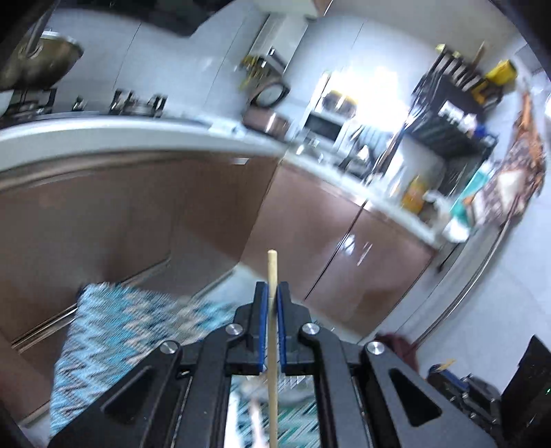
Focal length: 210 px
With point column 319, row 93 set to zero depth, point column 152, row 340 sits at -97.5 cm.
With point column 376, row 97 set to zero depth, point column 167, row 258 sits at -57.7 cm.
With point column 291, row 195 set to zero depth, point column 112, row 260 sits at -63.7 cm.
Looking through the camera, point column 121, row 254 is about 40.5 cm away.
